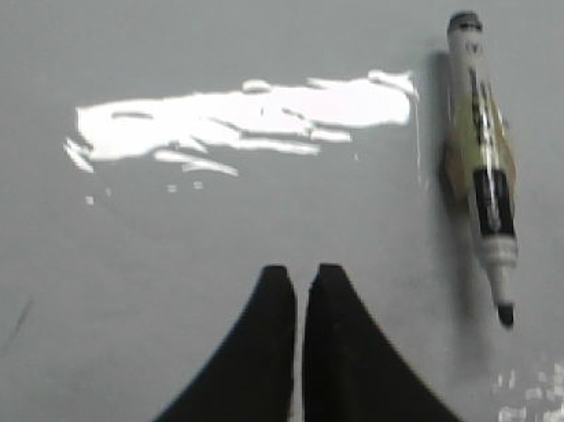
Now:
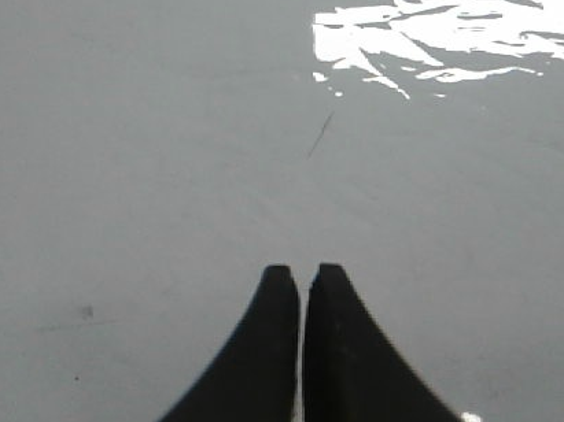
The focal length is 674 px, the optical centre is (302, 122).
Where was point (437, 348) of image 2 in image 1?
out of view
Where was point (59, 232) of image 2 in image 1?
out of view
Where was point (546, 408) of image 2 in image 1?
out of view
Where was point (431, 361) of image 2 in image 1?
out of view
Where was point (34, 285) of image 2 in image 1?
out of view
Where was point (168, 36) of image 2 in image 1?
out of view
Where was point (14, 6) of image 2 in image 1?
out of view
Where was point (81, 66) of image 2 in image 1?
out of view
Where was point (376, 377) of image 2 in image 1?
on the gripper
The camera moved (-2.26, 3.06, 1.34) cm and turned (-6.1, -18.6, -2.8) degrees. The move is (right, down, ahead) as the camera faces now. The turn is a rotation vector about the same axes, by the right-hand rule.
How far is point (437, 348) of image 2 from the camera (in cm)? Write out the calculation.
In image 1: out of view, so can't triangulate
Depth ≈ 19.5 cm
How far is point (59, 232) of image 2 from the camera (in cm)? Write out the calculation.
In image 1: out of view, so can't triangulate
Depth ≈ 20.7 cm
